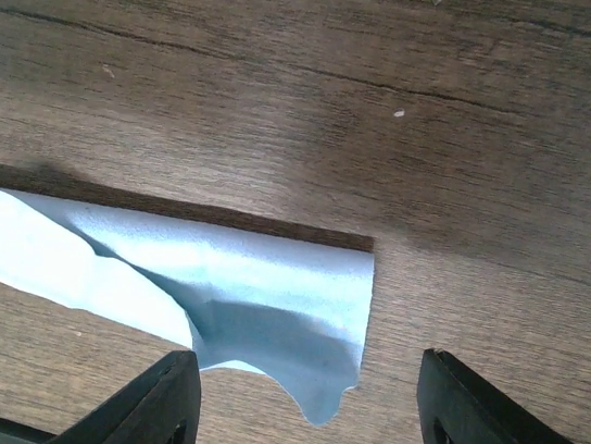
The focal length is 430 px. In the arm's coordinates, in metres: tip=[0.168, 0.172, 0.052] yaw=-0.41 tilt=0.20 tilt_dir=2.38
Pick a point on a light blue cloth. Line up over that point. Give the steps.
Light blue cloth: pixel (276, 307)
Spot straight below the gripper: (330, 296)
Gap right in the image ≈ -0.018 m
Gap up in the image ≈ -0.008 m
Image right, in the arm's axes = (cos(yaw), sin(yaw)) = (cos(-0.41), sin(-0.41)) = (0.917, -0.399)
Image up, in the arm's axes = (-sin(yaw), cos(yaw)) = (0.399, 0.917)
Move = gap right * image right + gap up * image up = -0.018 * (0.917, -0.399) + (-0.008) * (0.399, 0.917) = (-0.020, 0.000) m
Target = tip + move = (0.168, 0.172) + (-0.020, 0.000) = (0.148, 0.172) m
Distance to move = sqrt((-0.020)^2 + 0.000^2) = 0.02000 m
Lined up before the move (within 0.02 m)? 0.02000 >= 0.02, so no
